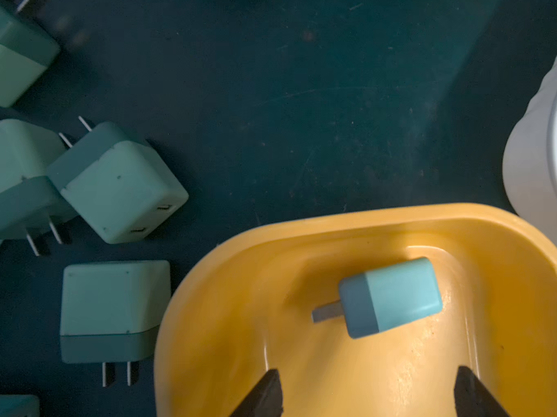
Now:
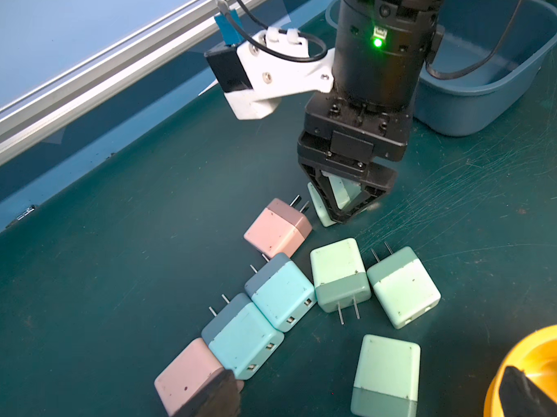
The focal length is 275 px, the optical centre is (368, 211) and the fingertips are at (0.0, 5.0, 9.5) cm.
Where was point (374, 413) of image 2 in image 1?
[92, 357]
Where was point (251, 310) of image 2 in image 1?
out of view
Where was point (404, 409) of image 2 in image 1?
[131, 344]
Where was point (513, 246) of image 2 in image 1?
[292, 96]
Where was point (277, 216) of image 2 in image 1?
out of view
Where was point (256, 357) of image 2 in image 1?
out of view
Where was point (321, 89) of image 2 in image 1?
out of view
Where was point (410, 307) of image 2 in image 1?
[120, 217]
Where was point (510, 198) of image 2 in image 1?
[292, 14]
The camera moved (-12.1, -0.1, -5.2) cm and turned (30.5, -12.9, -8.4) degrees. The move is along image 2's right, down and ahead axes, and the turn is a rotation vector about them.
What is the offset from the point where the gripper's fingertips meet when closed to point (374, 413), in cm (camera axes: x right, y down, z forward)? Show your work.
In image 1: (92, 357)
Lens distortion: small
Corrected for the turn = (92, 357) rotated by (-30.5, 12.9, 8.4) degrees = (71, 505)
Parallax in x = 71 - 374 = -303 px
Pixels from centre = 71 - 368 = -297 px
Depth = (focal length · move right - pixels from centre · move ahead) / parallax = (275 · (-12.1) - (-297) · (-5.2)) / (-303) = (-3327.5 - 1544.4) / (-303) = -4871.9 / (-303) = 16.1 cm
Right of the camera ≈ 0.3 cm
Down from the camera ≈ 11.0 cm
Offset = (right, down, depth) - fingertips = (0.3, 11.0, 16.1) - (0.0, 5.0, 9.5) = (0.3, 6.0, 6.6) cm
Is that point where the fingertips would close? no
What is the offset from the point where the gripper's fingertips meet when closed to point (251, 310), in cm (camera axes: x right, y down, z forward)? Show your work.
In image 1: out of view, so can't triangulate
Estimated depth ≈ 20.1 cm
Right of the camera ≈ -8.6 cm
Down from the camera ≈ 6.7 cm
Offset = (right, down, depth) - fingertips = (-8.6, 6.7, 20.1) - (0.0, 5.0, 9.5) = (-8.6, 1.7, 10.6) cm
Is that point where the fingertips would close? no
